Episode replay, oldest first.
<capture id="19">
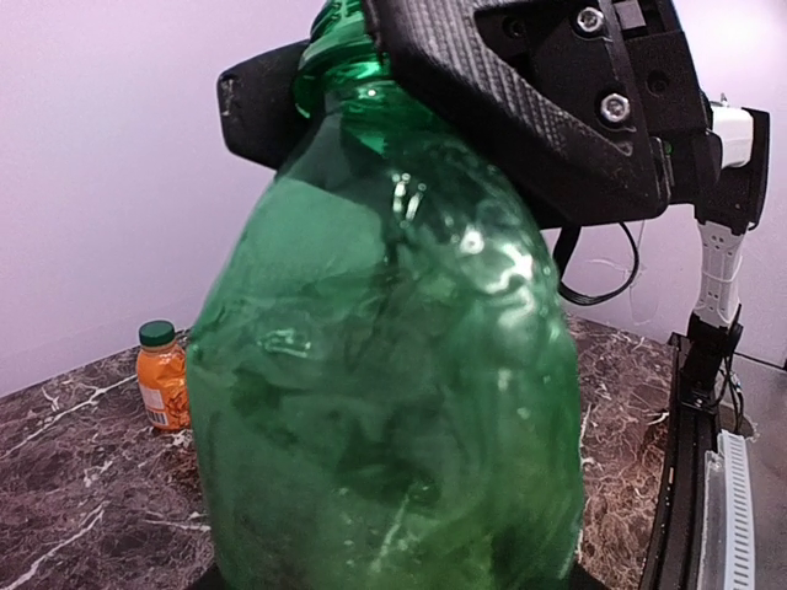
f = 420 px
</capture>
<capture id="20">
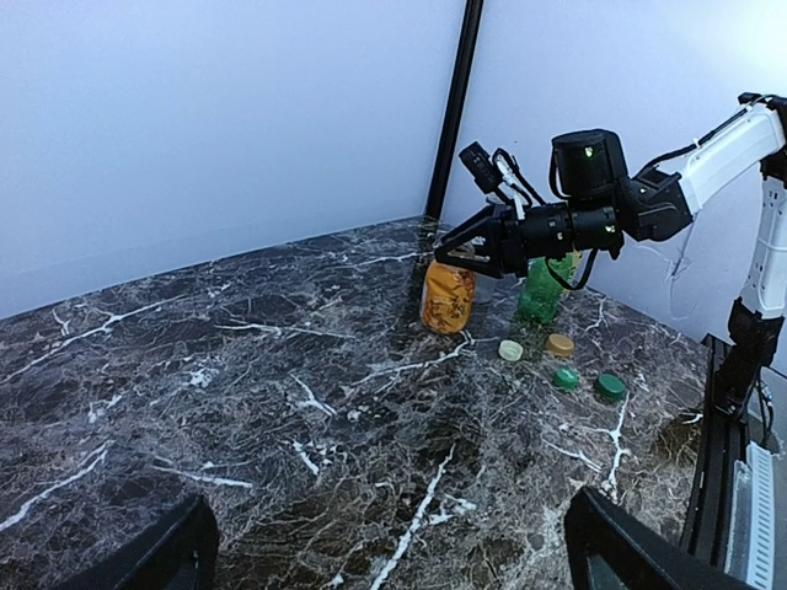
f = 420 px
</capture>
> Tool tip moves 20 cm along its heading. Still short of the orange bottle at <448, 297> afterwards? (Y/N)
Y.
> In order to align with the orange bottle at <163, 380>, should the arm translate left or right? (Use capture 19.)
Left.
